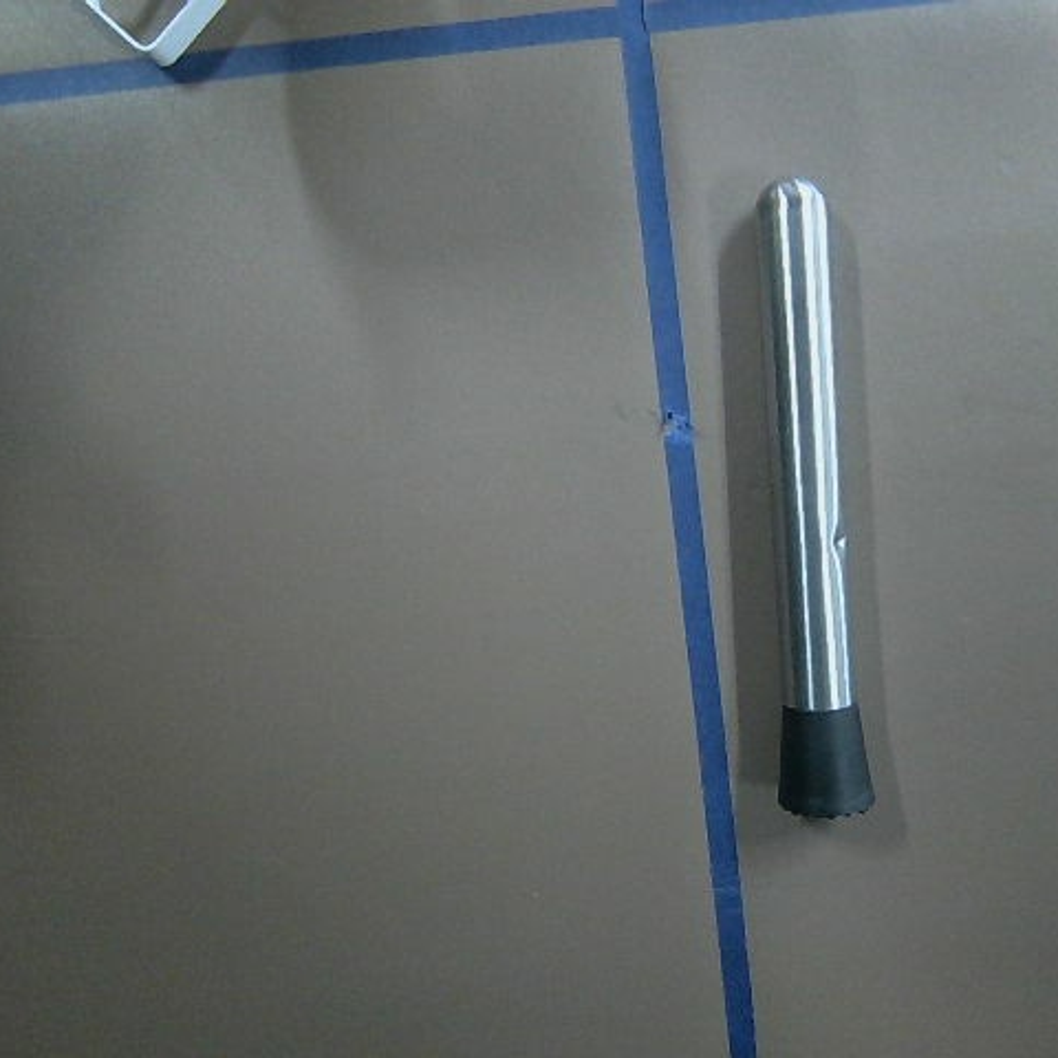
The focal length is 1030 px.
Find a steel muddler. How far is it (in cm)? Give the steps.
Location: (807, 483)
Edge pixels: (807, 181), (827, 818)
Span in the image = √((827 − 807)² + (818 − 181)²) = 637 px
Actual span ≈ 20.6 cm
Depth = focal length × actual span / span in the image = 1030 × 20.6 / 637 = 33.3 cm
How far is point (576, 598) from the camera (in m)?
0.35
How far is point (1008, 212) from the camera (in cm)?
34.7
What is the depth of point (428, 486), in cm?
34.8
